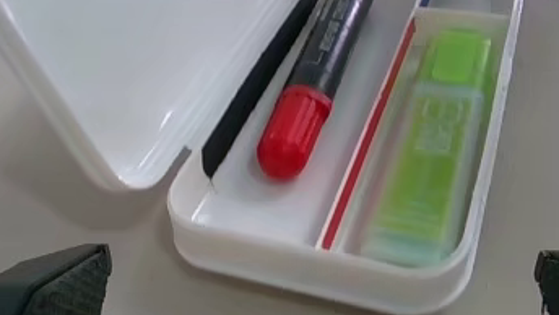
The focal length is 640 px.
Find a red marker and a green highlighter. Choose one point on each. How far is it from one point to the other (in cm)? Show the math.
Red marker: pixel (303, 106), depth ≈ 19.3 cm
Green highlighter: pixel (415, 226), depth ≈ 16.6 cm
Difference across the image ≈ 4.6 cm
Depth difference = 19.3 − 16.6 = 2.7 cm
Total distance = √(difference across the image² + depth difference²) = √(4.6² + 2.7²) = 5.3 cm
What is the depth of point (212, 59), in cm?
18.7
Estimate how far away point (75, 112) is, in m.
0.14
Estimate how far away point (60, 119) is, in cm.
13.6
